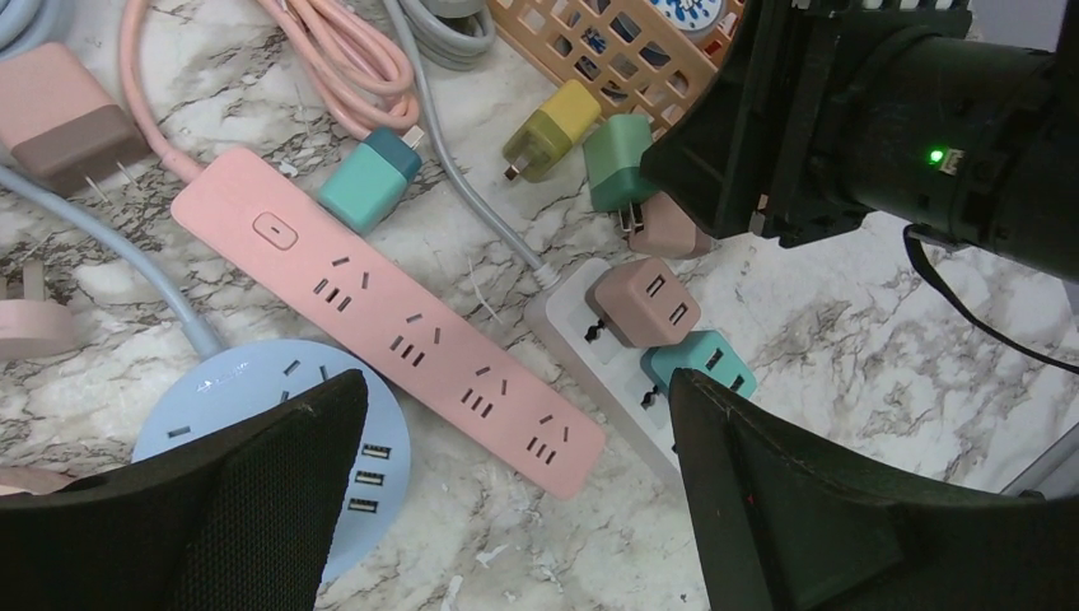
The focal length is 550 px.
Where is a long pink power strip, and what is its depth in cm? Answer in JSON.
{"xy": [241, 206], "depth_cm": 23.7}
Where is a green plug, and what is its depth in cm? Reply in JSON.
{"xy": [616, 147], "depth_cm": 30.6}
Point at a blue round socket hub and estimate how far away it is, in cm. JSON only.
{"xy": [260, 372], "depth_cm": 23.2}
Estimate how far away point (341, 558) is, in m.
0.24
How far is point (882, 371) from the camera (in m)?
0.43
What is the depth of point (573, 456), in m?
0.29
